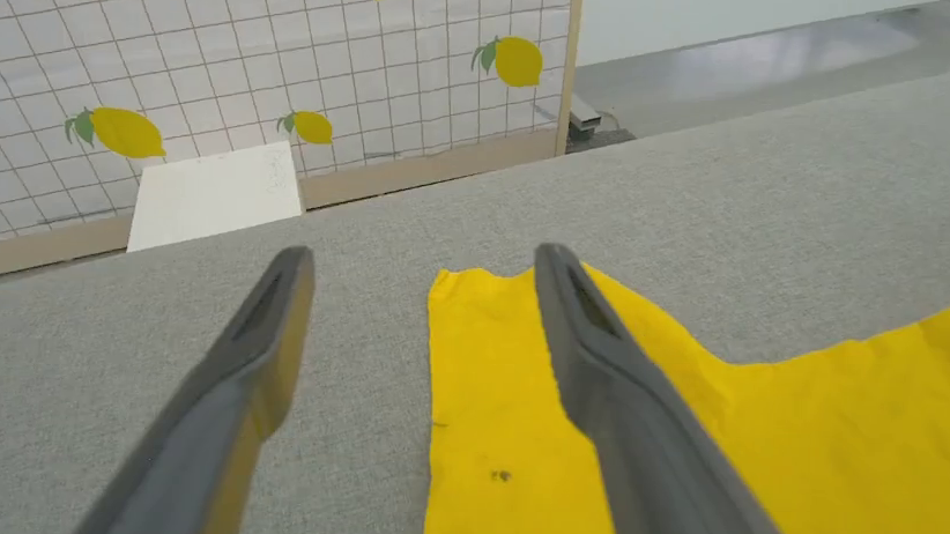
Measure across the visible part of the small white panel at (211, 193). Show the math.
True span ≈ 22.2 cm
Edges: (134, 209), (295, 177)
Span in pixels = √((295 - 134)² + (209 - 177)²) = 164 px
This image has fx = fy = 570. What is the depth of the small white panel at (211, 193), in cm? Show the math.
Depth = focal length · true span / span in pixels = 570 · 22.2 / 164 = 77.2 cm
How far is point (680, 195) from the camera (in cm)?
34.8
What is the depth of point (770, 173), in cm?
36.0
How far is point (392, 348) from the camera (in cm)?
27.2
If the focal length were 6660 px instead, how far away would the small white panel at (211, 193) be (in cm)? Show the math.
Depth = focal length · true span / span in pixels = 6660 · 22.2 / 164 = 901.5 cm
